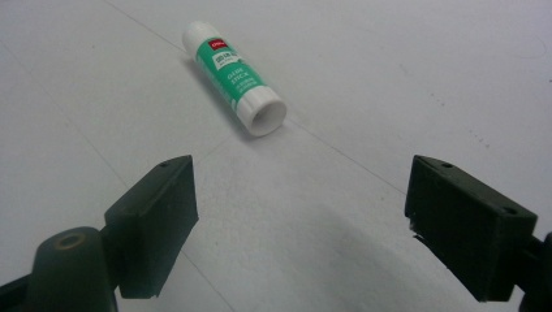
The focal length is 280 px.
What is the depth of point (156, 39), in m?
0.229
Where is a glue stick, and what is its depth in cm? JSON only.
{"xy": [258, 105], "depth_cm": 15.0}
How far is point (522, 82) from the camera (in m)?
0.185
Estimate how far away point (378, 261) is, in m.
0.127
